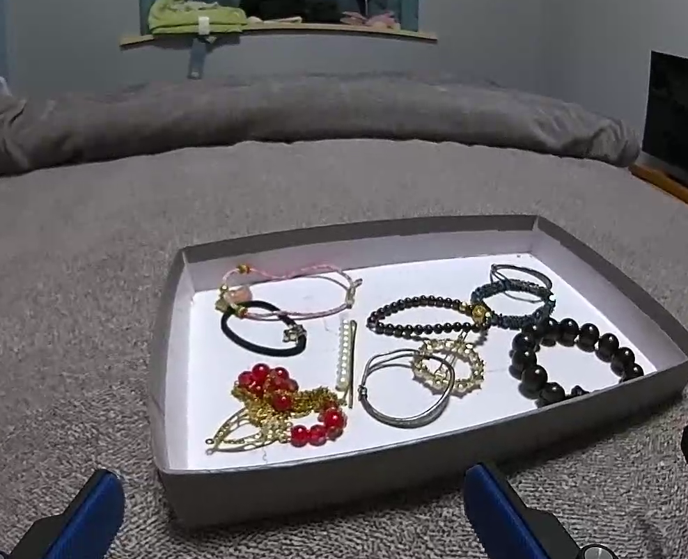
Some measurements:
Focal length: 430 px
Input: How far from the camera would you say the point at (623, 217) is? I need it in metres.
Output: About 0.505 metres.
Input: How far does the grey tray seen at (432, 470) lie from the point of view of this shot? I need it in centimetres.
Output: About 14.5 centimetres.
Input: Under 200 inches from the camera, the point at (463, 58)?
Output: Yes.
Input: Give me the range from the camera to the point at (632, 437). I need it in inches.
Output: About 6.8 inches.
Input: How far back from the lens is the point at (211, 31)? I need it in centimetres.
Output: About 176.4 centimetres.
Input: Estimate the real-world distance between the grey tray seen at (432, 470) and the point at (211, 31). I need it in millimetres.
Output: About 2169 millimetres.
